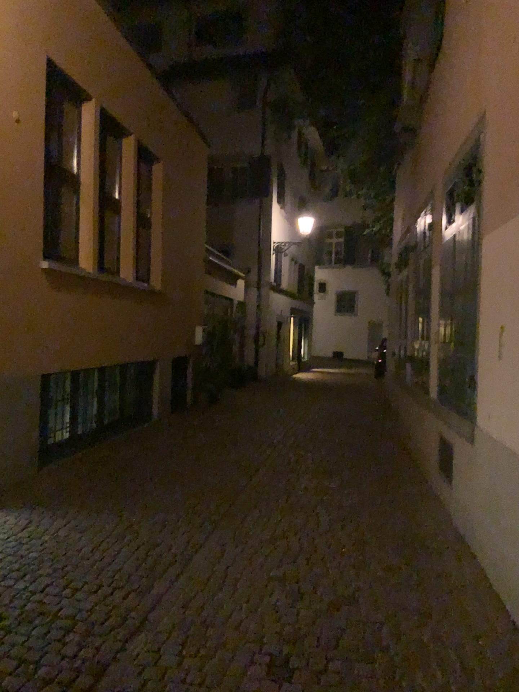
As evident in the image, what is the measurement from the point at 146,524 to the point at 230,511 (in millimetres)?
743

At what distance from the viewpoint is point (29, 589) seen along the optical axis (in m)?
3.30

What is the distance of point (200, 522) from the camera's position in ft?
15.0

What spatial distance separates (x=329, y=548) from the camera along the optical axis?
4023 mm

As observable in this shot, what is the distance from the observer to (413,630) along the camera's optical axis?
2.96m

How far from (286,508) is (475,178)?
3014 millimetres

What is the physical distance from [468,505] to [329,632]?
5.34 ft

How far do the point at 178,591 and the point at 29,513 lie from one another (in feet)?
5.51

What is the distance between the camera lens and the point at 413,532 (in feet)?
14.1

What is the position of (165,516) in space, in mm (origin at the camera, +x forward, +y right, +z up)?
(4652, -756, -1437)

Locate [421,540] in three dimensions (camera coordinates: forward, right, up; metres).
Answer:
(4.14, 1.17, -1.45)

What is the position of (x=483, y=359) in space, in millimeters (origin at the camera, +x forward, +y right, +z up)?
(3908, 1530, -143)

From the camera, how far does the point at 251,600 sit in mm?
3275

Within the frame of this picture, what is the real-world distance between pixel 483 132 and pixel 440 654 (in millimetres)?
3196

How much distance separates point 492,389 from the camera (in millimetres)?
3703

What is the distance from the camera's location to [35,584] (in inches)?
133

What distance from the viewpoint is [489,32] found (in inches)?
149
